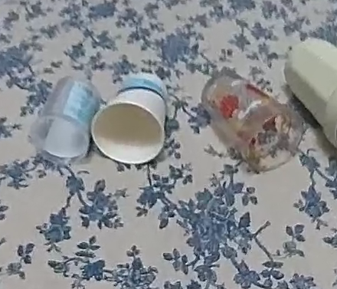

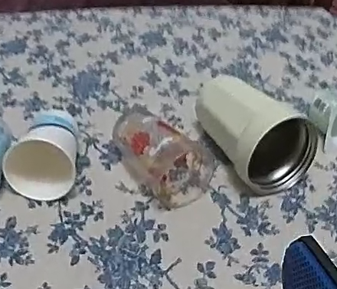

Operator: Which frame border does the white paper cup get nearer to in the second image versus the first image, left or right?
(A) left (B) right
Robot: A
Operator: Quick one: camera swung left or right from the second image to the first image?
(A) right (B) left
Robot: B
